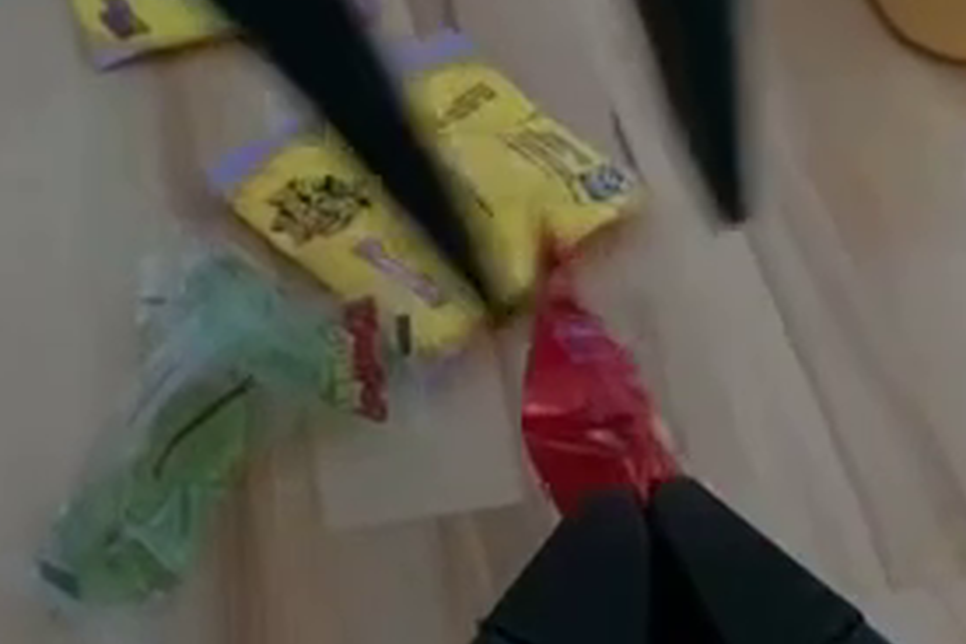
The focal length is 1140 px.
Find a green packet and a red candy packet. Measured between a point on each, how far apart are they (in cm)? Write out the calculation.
Green packet: pixel (257, 362), depth ≈ 21.7 cm
Red candy packet: pixel (600, 449), depth ≈ 11.5 cm
Offset in the image plane ≈ 5.7 cm
Depth offset = 21.7 - 11.5 = 10.2 cm
Straight-line distance = √(offset in the image plane² + depth offset²) = √(5.7² + 10.2²) = 11.7 cm
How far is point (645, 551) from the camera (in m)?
0.09
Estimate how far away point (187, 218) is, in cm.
26.6
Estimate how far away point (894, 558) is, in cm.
23.6
